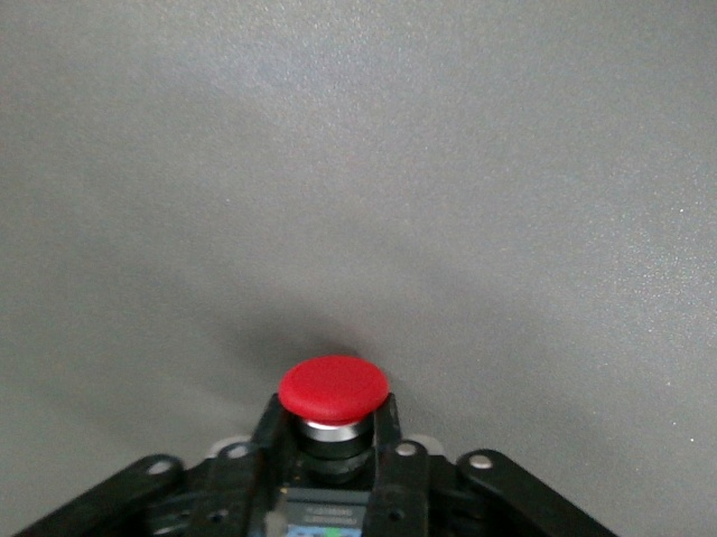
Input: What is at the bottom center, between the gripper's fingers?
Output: A red-capped button
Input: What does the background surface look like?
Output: It is a plain, smooth grey surface with a slight sparkle.
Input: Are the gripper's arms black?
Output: Yes, they are black
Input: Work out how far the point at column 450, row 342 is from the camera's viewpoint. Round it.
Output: Around 17 cm
